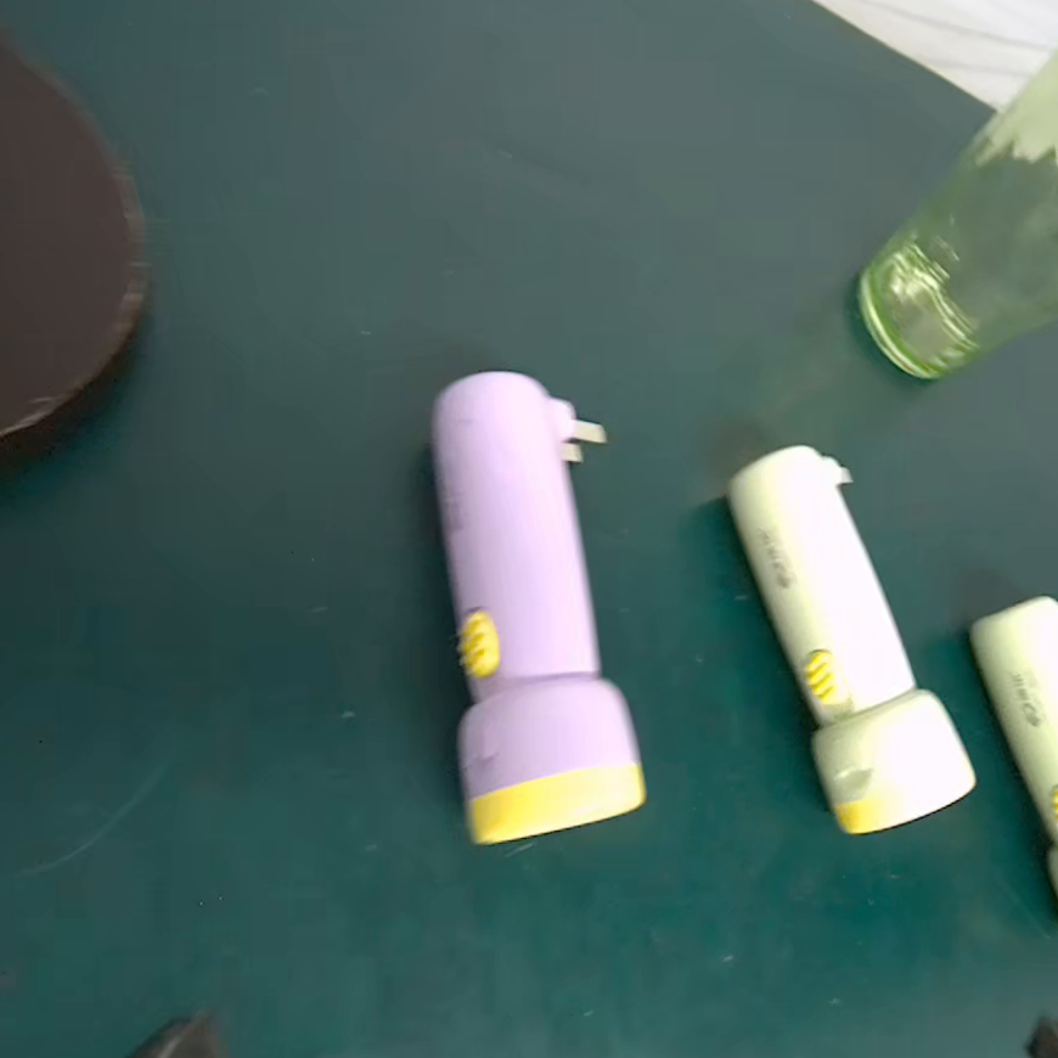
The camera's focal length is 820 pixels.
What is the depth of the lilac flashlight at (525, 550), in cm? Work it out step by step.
Actual size ≈ 11.9 cm
Edge pixels: (505, 372), (558, 828)
Size in pixels = √((558 − 505)² + (828 − 372)²) = 459 px
Distance from the camera = focal length × actual size / size in pixels = 820 × 11.9 / 459 = 21.3 cm
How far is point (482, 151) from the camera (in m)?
0.290
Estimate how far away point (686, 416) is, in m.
0.303
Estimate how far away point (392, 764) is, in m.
0.223
